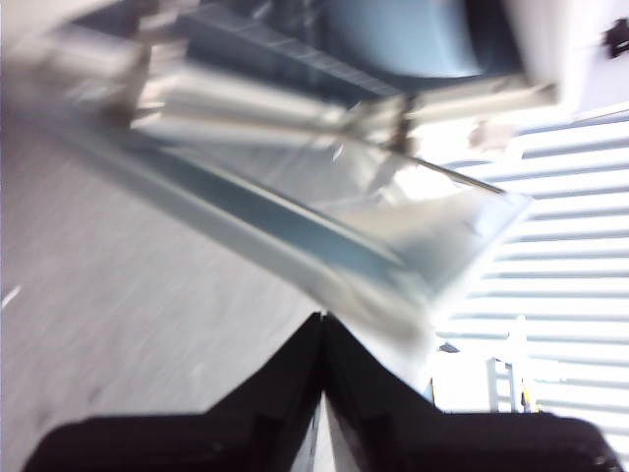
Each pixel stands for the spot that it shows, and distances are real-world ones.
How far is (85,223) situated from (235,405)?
0.548 ft

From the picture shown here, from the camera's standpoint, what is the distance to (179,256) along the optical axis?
0.263m

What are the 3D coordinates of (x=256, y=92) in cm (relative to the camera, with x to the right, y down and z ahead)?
(-4.9, -10.6, 33.0)

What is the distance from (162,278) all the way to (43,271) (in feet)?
0.216

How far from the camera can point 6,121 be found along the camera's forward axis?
0.597 ft

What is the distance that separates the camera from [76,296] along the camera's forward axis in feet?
0.680

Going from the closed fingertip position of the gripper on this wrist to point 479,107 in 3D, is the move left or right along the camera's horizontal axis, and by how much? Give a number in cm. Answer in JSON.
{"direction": "right", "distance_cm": 11.4}

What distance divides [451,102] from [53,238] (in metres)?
0.277

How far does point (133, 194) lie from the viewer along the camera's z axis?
23.6cm

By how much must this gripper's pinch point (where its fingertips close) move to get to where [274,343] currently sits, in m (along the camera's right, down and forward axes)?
(-0.038, 0.054, 0.225)

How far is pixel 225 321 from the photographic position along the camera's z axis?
29.8 centimetres

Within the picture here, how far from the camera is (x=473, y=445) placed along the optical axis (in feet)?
0.171

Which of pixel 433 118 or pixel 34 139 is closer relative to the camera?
pixel 34 139

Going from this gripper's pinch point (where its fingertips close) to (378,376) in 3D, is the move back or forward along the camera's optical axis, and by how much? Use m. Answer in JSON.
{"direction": "back", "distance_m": 0.032}

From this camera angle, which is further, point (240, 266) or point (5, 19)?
point (240, 266)

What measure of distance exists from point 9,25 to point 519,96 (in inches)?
11.53

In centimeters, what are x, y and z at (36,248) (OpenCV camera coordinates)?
(-12.2, 0.5, 19.2)

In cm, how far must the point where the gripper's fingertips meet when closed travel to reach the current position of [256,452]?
6.8

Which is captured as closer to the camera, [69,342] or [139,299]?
[69,342]

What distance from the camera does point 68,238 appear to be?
20.4 centimetres

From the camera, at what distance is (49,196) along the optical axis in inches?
7.77

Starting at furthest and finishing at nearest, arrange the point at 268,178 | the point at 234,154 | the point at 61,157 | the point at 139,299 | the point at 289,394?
1. the point at 268,178
2. the point at 234,154
3. the point at 139,299
4. the point at 61,157
5. the point at 289,394

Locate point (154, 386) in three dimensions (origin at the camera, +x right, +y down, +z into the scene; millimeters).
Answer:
(-91, 82, 246)

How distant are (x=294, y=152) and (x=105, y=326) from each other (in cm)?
21.3

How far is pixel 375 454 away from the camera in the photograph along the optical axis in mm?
61

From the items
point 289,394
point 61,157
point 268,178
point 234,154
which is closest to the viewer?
point 289,394

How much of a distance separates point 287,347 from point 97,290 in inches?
5.89
